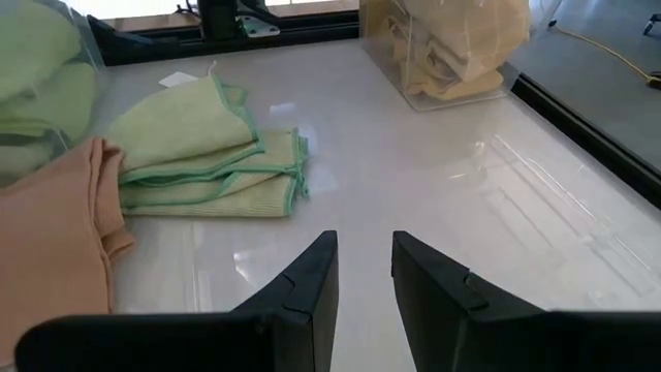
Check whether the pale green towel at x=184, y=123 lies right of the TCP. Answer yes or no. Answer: No
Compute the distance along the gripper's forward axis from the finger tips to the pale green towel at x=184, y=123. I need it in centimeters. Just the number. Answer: 22.9
